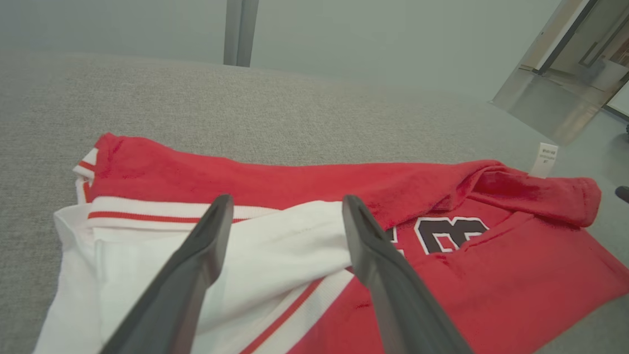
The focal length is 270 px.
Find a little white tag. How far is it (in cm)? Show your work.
Location: (546, 159)
Edges: (539, 176), (550, 144)
Size in the image = √((550 - 539)² + (176 - 144)²) = 34 px
Actual size ≈ 3.0 cm
Distance = focal length × actual size / size in the image = 270 × 3.0 / 34 = 23.8 cm
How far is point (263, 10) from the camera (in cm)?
63.3
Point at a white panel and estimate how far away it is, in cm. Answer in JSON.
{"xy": [280, 247], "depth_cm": 14.2}
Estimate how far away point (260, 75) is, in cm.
36.6
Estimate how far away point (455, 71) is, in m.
0.897
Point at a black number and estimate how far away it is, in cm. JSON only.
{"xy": [449, 233], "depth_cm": 20.6}
